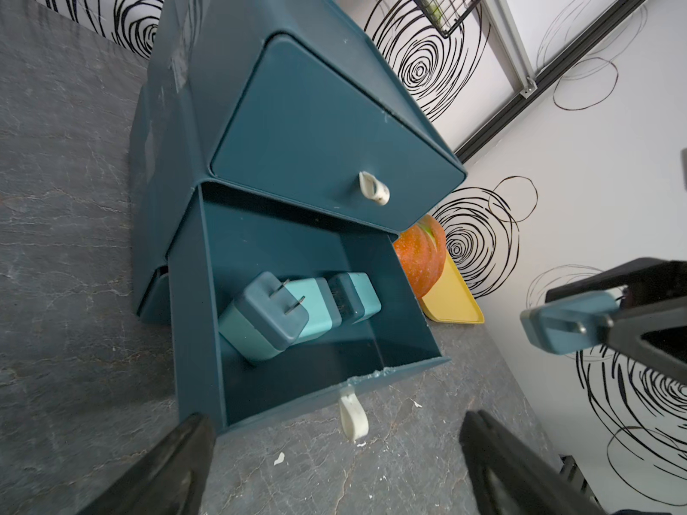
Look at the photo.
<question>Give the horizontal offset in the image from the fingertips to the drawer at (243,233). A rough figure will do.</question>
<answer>8 centimeters to the left</answer>
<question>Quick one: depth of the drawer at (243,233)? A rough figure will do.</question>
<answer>~24 centimeters</answer>
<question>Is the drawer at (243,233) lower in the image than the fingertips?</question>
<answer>no</answer>
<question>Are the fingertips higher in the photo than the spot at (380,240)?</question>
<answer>no</answer>
